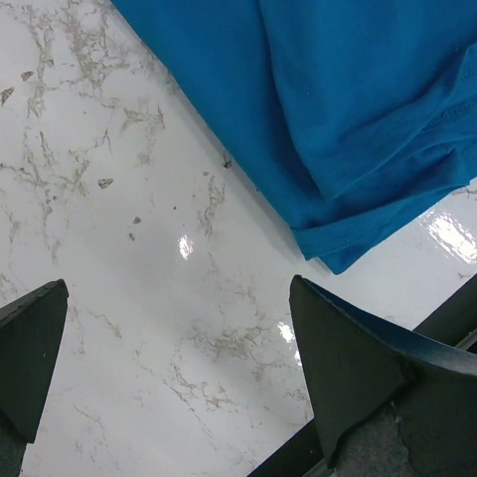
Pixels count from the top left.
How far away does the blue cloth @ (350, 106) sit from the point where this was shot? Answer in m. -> approx. 0.232 metres
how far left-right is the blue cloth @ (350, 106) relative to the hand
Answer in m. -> 0.104 metres to the right
